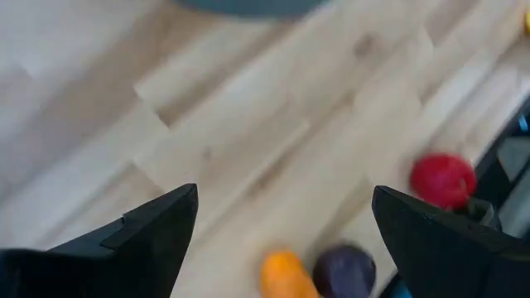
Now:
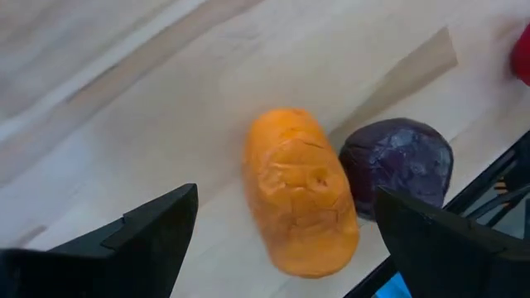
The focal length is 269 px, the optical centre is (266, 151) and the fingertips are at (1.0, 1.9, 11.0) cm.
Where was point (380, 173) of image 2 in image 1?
[335, 282]
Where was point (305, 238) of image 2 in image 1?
out of view
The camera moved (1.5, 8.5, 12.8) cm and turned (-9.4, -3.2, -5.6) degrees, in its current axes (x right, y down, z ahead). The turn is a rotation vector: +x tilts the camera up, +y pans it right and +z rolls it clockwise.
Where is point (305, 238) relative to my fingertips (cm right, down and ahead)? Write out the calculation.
Match in image 1: out of view, so can't triangulate
Depth: about 11.8 cm
Right of the camera = (x - centre x) * depth / focal length = (305 - 266) * 11.8 / 269 = 1.7 cm
Down from the camera = (y - centre y) * depth / focal length = (238 - 151) * 11.8 / 269 = 3.8 cm
From the fingertips = (right, down, depth) - fingertips = (1.7, 3.8, 11.8) - (1.0, 1.9, 11.0) = (0.7, 1.9, 0.8) cm
Between the fingers? no
